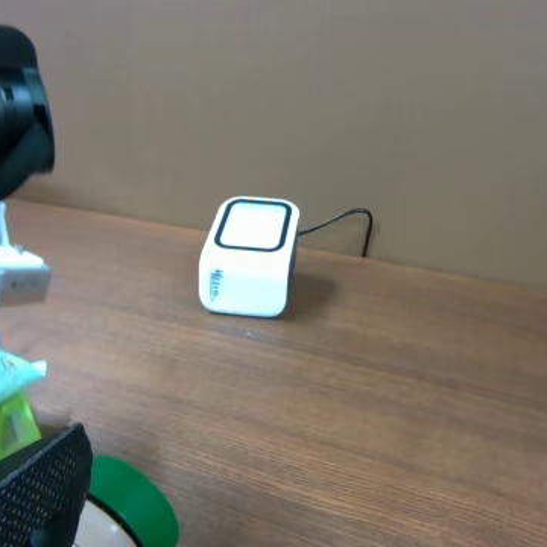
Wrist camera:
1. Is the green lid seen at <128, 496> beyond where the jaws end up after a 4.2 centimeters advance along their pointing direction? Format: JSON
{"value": true}
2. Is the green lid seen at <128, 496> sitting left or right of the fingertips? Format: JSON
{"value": "left"}
